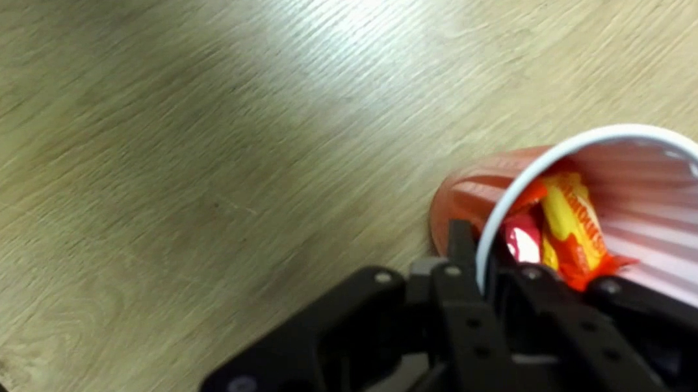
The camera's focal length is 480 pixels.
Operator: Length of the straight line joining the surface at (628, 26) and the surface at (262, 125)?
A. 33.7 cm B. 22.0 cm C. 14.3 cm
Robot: B
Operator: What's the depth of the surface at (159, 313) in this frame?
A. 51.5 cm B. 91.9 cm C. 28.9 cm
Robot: C
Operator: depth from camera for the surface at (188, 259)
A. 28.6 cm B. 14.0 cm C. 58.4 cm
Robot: A
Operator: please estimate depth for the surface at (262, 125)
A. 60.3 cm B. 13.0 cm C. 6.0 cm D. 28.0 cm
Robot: D
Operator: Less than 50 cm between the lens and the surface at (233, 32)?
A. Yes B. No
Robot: A
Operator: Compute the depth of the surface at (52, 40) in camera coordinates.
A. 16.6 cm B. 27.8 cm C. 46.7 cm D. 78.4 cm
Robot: B
